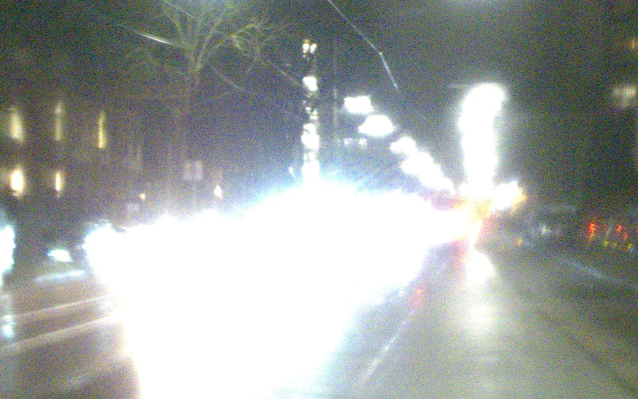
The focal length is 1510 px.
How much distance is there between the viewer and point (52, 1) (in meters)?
37.8

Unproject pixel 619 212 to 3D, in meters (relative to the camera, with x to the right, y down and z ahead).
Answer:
(11.13, 0.48, 55.94)

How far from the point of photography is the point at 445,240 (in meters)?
56.1

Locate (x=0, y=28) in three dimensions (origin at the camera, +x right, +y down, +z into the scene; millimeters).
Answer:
(-7752, -4130, 36846)

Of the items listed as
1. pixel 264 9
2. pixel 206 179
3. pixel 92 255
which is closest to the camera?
pixel 92 255

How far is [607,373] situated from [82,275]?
28.0 meters

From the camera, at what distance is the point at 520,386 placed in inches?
537

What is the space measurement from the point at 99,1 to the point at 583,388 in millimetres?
23630

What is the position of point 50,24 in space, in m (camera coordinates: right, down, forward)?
(-6.71, -4.35, 37.86)

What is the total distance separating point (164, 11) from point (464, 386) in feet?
116

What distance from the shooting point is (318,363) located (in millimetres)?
15022

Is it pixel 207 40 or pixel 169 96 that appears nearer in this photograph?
pixel 169 96

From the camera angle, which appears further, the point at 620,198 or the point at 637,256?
the point at 620,198

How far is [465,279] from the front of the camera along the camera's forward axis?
56011 millimetres

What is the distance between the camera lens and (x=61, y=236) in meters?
41.0

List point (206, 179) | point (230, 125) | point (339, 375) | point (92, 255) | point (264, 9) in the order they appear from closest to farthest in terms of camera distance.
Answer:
point (339, 375)
point (92, 255)
point (264, 9)
point (206, 179)
point (230, 125)

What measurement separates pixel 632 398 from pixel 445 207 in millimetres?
43358

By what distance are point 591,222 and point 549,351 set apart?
1678 inches

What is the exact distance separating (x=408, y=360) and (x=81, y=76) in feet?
107

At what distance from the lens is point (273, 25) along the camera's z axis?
53.1m

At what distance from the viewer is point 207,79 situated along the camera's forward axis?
54.9 meters

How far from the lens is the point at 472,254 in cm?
5594

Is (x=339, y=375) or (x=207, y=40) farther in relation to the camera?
(x=207, y=40)
